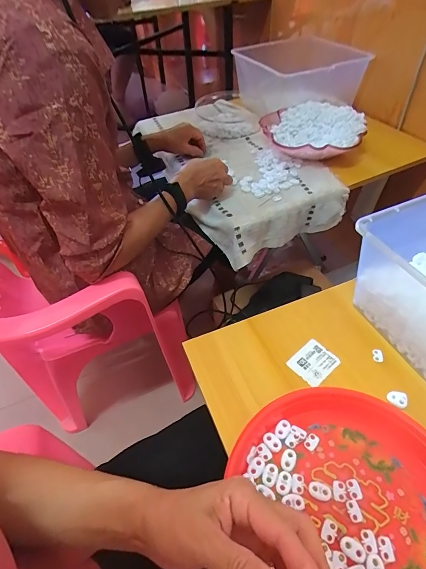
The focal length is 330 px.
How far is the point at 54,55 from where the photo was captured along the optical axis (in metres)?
0.354

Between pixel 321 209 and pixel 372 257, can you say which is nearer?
pixel 372 257

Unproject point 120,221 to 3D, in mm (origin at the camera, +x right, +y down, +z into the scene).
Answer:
(-141, -96, 502)

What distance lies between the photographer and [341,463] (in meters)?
0.360

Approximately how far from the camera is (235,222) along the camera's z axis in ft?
2.125

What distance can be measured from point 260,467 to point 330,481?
7.4cm

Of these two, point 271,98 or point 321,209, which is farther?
point 271,98

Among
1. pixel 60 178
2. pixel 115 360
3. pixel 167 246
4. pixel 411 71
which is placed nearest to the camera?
pixel 60 178

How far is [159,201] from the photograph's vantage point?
0.576 meters

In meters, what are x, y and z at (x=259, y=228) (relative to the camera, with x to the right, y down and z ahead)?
(0.092, -0.110, 0.654)

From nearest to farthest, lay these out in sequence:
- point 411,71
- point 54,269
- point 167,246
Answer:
1. point 54,269
2. point 167,246
3. point 411,71

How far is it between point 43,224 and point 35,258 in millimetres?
65

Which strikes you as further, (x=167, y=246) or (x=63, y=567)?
(x=167, y=246)

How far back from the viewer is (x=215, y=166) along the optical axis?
62.0 centimetres

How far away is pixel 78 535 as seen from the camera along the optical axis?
0.897 feet

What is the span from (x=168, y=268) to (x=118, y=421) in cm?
48.5

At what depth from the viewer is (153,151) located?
77.1cm

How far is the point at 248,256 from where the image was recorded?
667mm

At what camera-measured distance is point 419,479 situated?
0.348m

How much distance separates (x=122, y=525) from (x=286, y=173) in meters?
0.685

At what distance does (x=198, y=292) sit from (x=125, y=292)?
62.3cm

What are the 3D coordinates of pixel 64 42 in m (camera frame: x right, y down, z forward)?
(-0.160, -0.261, 0.356)

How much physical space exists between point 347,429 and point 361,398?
1.54 inches
